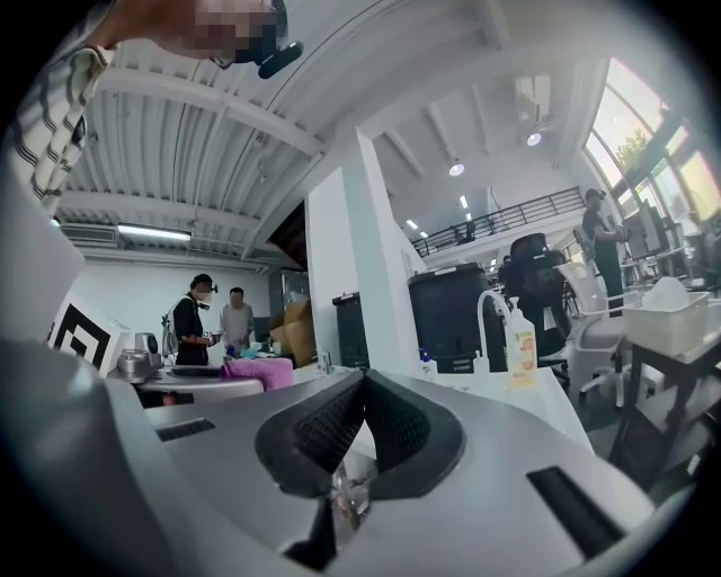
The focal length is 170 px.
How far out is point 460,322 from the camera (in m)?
0.927

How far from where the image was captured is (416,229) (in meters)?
6.234

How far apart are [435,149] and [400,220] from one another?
8.931ft

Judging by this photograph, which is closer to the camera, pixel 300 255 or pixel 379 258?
pixel 379 258

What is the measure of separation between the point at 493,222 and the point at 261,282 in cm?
694.0

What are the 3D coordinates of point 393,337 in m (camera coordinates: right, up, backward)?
(0.166, -0.265, -0.849)

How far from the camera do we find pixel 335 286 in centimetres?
183.3

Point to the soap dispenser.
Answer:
[521, 345]

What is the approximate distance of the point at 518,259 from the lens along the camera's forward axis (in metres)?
0.924

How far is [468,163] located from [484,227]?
223.7 cm

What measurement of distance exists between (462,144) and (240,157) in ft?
19.507

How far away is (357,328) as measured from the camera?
55.46 inches

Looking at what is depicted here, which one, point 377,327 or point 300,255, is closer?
point 377,327

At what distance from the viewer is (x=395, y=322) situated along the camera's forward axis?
845 mm

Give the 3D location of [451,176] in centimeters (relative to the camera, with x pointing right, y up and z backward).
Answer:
(307.3, 376.5, -485.1)

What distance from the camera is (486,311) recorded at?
87.7cm

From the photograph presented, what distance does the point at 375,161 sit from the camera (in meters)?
1.198
